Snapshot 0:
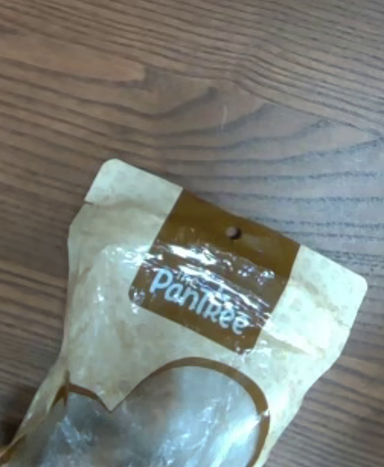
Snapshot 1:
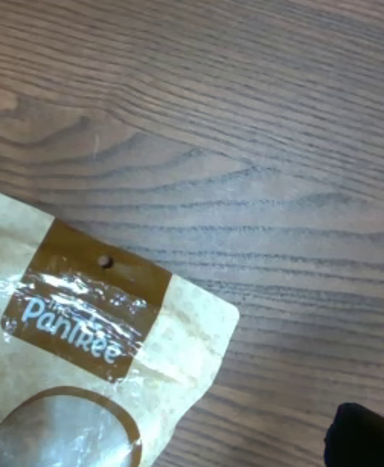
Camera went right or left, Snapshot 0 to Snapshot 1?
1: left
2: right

2

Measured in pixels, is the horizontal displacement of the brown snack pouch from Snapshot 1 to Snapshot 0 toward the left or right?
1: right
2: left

1

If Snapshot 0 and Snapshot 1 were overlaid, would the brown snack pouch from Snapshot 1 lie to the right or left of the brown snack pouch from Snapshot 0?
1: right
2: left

2

